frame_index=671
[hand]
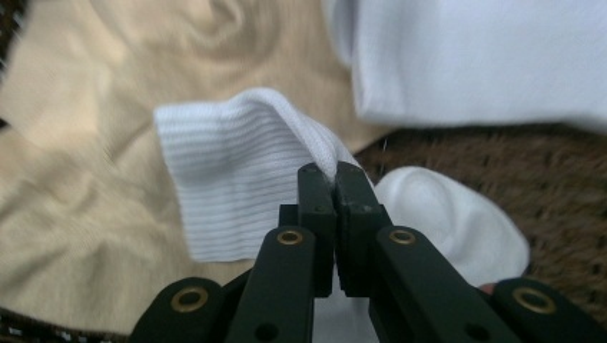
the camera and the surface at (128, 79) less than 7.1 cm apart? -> No.
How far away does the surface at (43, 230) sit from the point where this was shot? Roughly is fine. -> Approximately 13 cm.
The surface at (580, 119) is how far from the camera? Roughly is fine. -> Approximately 11 cm.
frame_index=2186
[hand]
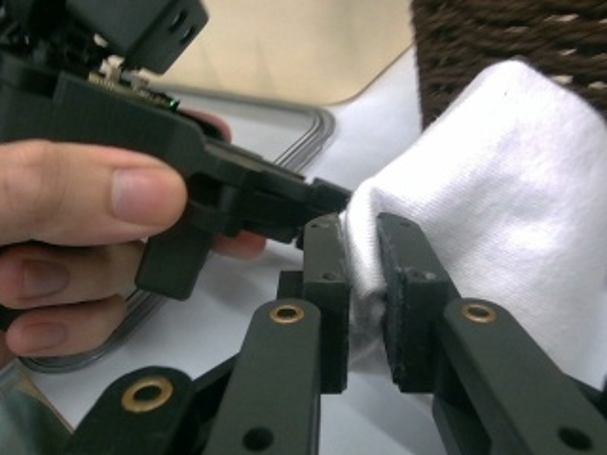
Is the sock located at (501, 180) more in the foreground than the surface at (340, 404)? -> Yes.
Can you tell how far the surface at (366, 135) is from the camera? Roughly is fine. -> Approximately 24 cm.
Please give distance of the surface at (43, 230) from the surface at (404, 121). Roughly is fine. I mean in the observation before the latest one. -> Approximately 15 cm.
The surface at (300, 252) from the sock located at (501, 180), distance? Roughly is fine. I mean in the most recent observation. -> Approximately 11 cm.
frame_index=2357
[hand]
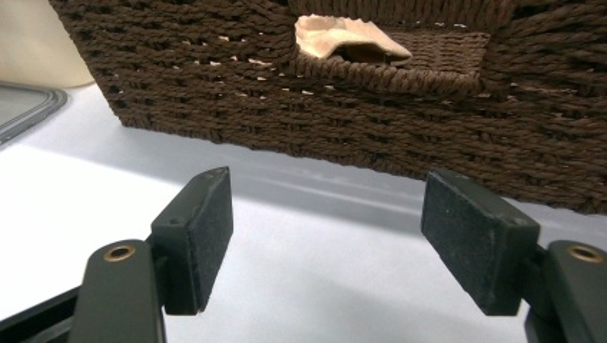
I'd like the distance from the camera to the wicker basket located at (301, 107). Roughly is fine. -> Approximately 17 cm.
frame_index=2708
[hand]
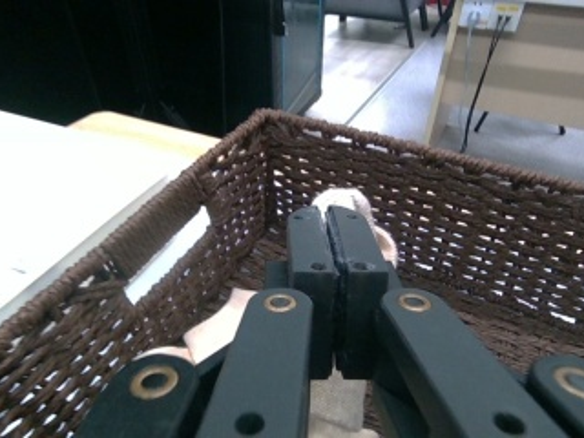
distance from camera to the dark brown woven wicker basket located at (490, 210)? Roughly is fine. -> Approximately 27 cm.
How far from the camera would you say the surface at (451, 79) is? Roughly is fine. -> Approximately 140 cm.
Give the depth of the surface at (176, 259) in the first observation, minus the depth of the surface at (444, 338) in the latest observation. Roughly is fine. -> 7 cm.
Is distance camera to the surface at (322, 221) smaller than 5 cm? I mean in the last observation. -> No.
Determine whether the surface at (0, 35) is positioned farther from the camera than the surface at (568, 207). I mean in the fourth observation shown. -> Yes.
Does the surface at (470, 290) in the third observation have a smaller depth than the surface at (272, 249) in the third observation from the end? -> Yes.
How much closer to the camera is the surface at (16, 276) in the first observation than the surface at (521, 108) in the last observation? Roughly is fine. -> 123 cm.
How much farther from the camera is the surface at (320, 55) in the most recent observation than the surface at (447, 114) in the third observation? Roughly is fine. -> 196 cm.
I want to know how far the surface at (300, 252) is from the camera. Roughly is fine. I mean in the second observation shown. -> Approximately 18 cm.
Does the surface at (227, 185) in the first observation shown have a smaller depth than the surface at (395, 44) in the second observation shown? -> Yes.
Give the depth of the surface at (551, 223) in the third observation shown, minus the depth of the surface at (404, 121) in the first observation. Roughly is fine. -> 3 cm.
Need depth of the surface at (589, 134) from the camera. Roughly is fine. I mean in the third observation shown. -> Approximately 13 cm.
